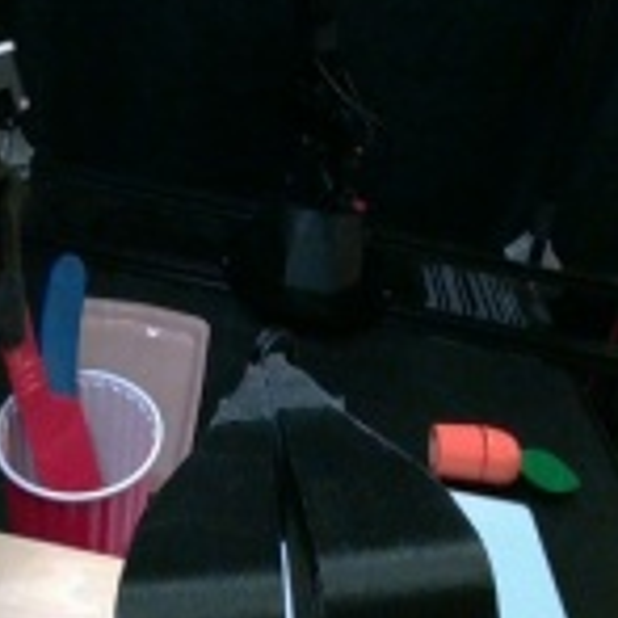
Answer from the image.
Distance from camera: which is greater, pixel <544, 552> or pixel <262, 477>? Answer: Pixel <544, 552>
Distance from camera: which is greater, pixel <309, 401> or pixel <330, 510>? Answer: Pixel <309, 401>
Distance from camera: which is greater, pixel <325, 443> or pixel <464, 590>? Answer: Pixel <325, 443>
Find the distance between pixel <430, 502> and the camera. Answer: ~3 inches
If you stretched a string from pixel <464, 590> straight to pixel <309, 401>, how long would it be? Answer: ~2 inches
